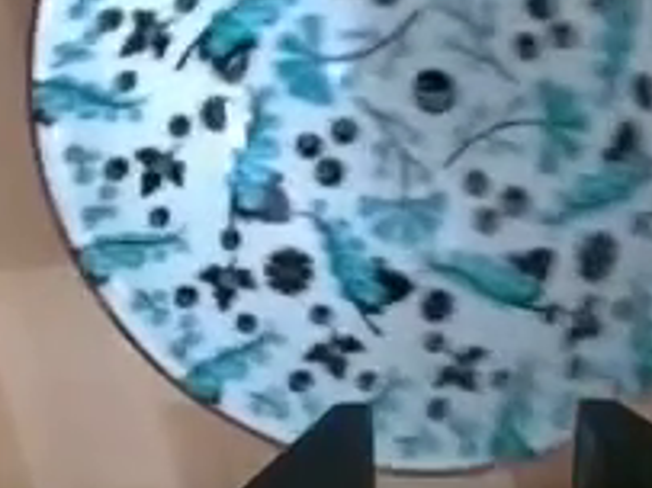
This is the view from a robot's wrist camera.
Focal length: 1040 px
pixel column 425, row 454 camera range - 18.9 centimetres
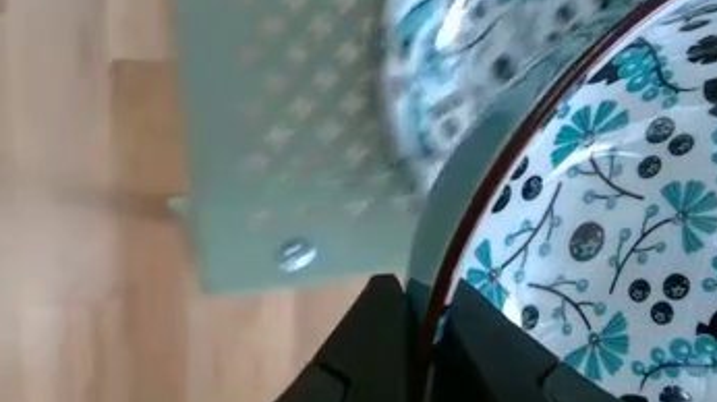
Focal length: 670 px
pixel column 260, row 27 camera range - 19.8 centimetres
